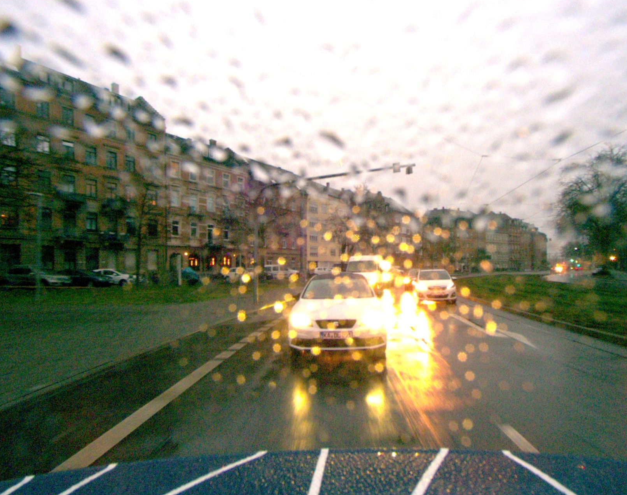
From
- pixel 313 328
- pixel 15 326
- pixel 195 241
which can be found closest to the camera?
pixel 313 328

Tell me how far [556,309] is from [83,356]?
13.6 metres

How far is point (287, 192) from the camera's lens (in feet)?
199

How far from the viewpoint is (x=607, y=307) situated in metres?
12.0

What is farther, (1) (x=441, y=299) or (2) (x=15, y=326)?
(1) (x=441, y=299)

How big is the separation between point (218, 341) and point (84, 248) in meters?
35.0

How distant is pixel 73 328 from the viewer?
9.72 meters

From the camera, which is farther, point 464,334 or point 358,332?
point 464,334

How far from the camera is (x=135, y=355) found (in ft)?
23.5

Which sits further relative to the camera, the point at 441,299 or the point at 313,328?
the point at 441,299

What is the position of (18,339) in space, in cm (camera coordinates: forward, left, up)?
(833, 682, -216)

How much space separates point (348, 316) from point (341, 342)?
629 mm

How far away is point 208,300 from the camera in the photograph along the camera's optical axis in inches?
702

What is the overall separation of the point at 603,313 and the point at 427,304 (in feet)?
19.6

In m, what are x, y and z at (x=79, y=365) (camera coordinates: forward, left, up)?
(6.39, 4.19, -2.13)

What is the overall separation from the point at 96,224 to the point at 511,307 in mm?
39238

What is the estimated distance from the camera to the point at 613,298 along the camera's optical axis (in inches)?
572

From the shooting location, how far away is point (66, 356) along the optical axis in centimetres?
687

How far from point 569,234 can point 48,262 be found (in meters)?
78.9

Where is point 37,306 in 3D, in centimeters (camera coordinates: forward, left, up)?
(1451, 1107, -242)

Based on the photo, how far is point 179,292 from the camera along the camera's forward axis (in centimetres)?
2270

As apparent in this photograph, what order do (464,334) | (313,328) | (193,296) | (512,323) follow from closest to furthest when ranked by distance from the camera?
(313,328) → (464,334) → (512,323) → (193,296)

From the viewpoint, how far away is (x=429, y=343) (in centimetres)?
747
